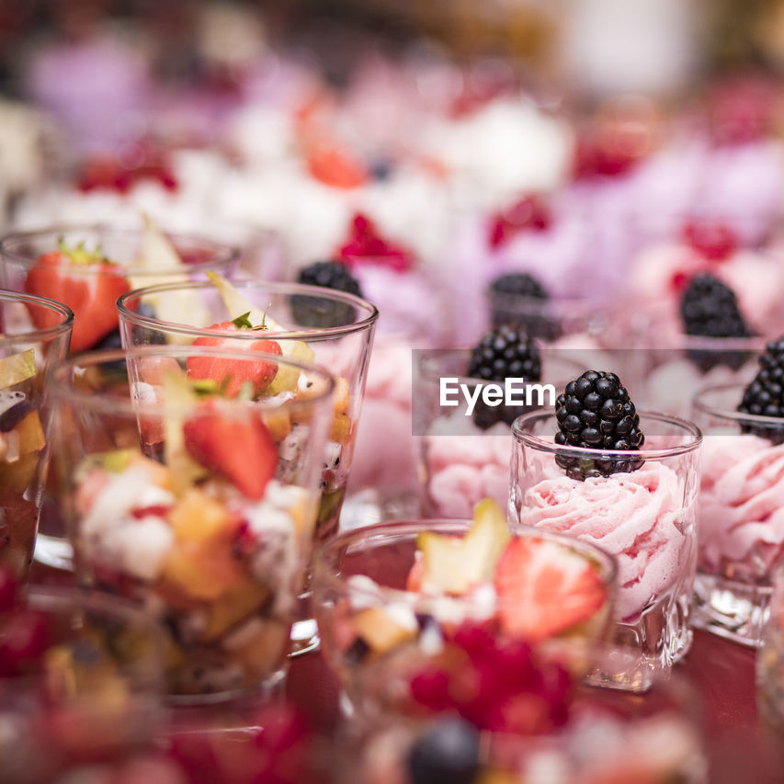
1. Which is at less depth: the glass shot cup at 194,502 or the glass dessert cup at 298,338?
The glass shot cup, it seems.
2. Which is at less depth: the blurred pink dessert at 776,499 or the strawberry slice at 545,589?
The strawberry slice, it seems.
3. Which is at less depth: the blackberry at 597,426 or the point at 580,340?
The blackberry at 597,426, it seems.
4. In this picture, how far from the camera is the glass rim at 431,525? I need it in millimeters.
The depth is 396 mm.
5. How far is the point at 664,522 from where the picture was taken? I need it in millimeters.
Estimated at 412 mm.
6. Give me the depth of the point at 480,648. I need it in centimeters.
Around 34.8 cm.
